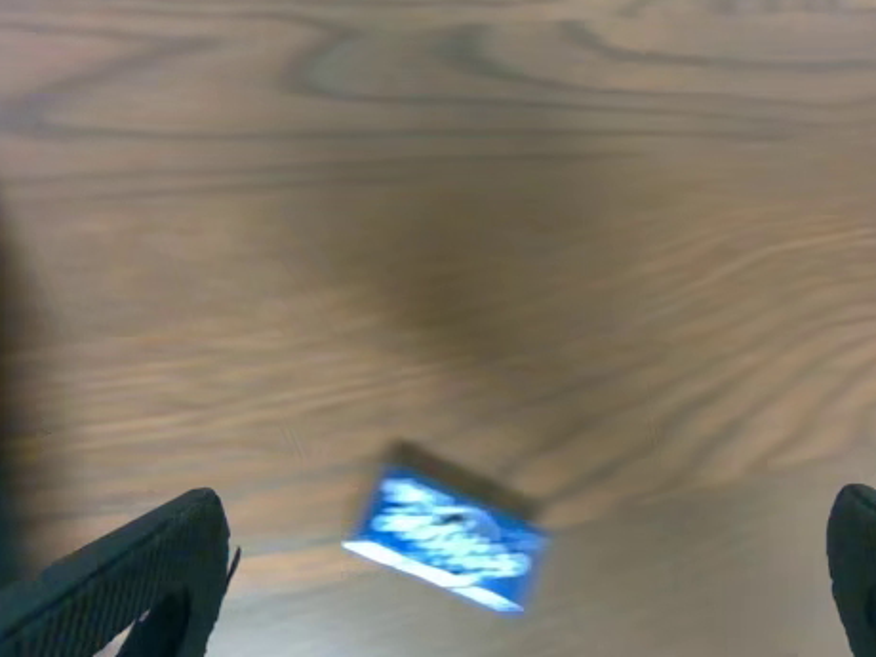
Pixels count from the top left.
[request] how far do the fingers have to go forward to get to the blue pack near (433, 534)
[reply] About 0.129 m along the axis.
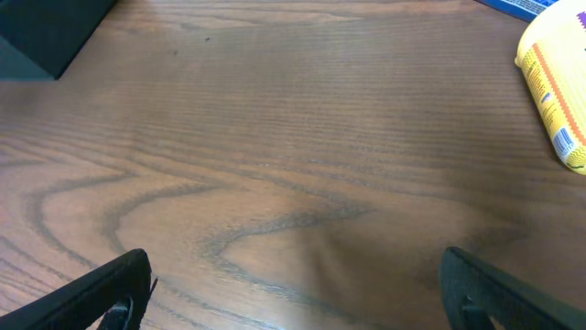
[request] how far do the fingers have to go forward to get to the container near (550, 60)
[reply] About 0.100 m along the axis.
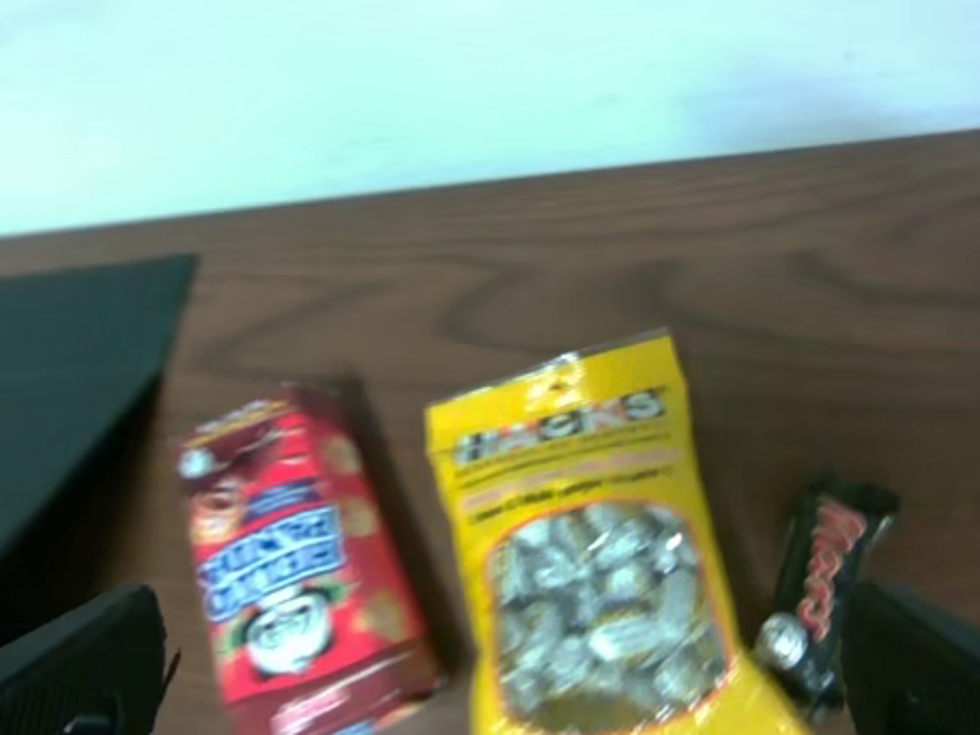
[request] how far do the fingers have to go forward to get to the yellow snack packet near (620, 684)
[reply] About 0.098 m along the axis.
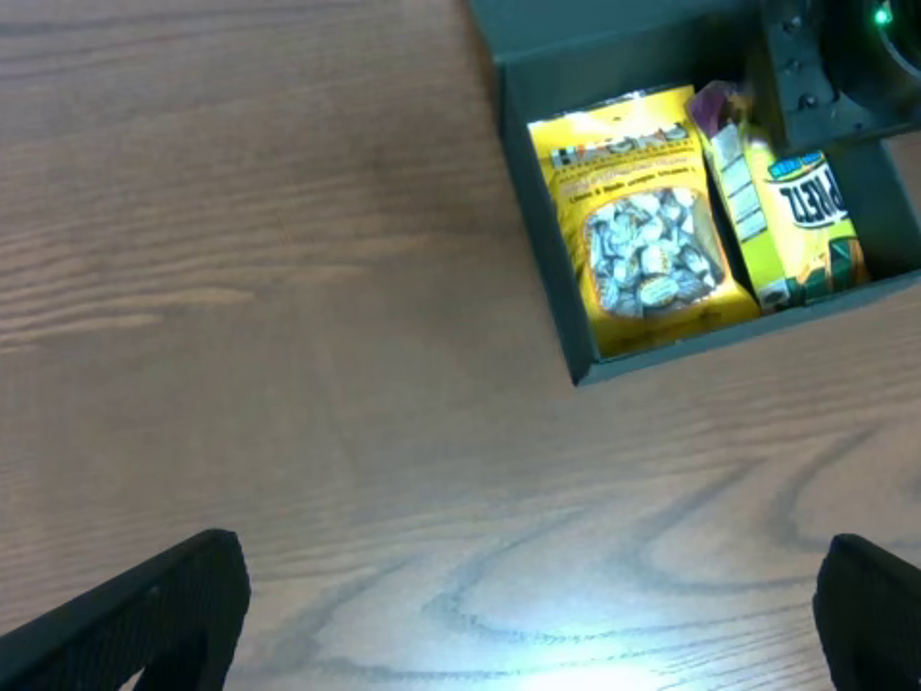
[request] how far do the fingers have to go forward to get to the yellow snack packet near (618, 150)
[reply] About 0.342 m along the axis.
